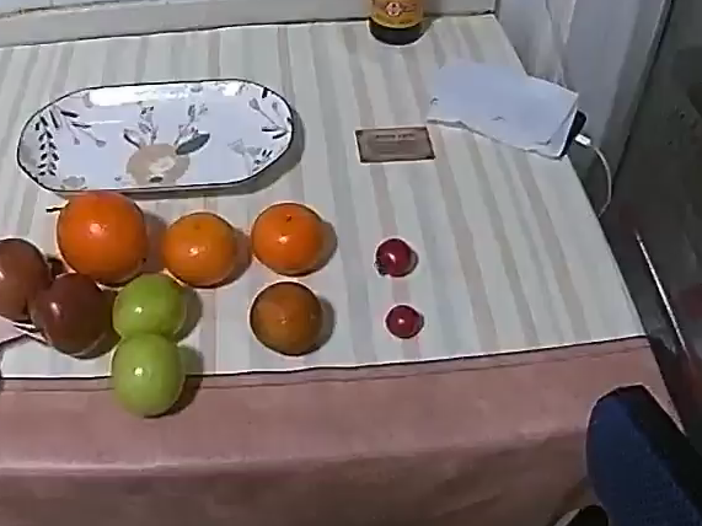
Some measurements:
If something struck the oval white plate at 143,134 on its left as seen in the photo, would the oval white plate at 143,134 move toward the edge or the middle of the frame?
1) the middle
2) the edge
1
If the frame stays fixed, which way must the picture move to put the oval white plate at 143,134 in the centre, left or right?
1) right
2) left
1
